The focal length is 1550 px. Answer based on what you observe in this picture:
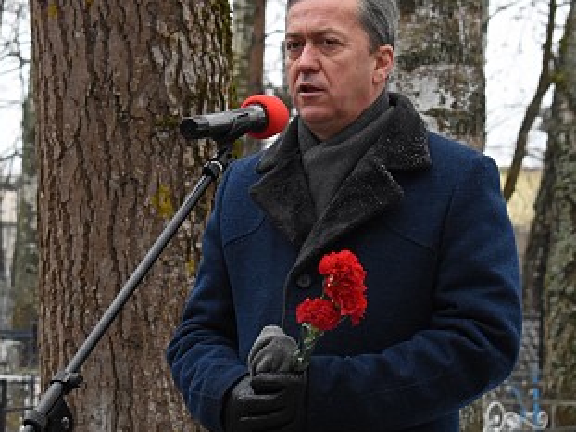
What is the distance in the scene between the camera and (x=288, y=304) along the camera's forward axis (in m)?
2.88

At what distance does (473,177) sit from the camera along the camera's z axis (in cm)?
293

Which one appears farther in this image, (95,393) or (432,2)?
(432,2)

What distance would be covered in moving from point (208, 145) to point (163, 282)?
413mm

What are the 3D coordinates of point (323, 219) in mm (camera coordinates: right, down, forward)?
(64, 7, 2872)

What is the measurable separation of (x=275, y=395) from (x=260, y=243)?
0.43 m

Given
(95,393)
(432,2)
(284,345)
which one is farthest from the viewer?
(432,2)

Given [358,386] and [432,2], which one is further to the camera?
[432,2]

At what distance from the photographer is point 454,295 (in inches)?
111

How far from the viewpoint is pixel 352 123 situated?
2978 mm

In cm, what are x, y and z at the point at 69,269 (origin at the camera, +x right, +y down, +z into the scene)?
(-61, 15, 429)

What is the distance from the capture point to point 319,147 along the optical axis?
2.97m

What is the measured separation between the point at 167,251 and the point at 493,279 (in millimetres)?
1696

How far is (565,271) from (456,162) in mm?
10141

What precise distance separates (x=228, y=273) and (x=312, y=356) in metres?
0.41

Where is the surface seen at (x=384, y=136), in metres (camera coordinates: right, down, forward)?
(0.18, -0.15, 2.93)

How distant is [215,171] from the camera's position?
131 inches

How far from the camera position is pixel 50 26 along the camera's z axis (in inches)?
170

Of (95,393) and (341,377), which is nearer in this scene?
(341,377)

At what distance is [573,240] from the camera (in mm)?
12950

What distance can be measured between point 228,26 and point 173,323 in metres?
0.87

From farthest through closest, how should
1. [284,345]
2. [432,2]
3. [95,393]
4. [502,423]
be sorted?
1. [502,423]
2. [432,2]
3. [95,393]
4. [284,345]

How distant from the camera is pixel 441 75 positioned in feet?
20.2
